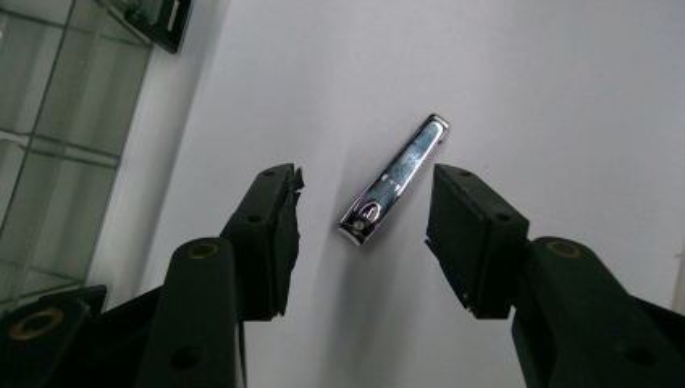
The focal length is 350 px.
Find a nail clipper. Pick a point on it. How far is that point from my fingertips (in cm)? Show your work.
Where the fingertips would meet: at (373, 200), depth ≈ 11.2 cm
Nail clipper: at (396, 178), depth ≈ 12.8 cm
Forward = object depth - fingertip depth = 12.8 - 11.2 = 1.6 cm
Right of the fingertips ≈ 1.0 cm
Down from the fingertips ≈ -0.8 cm
Total distance = sqrt(forward^2 + right^2 + down^2) = sqrt(1.6^2 + 1.0^2 + (-0.8)^2) = 2.0 cm
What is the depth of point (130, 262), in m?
0.13
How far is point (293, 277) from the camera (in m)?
0.13
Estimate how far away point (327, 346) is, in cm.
13.3
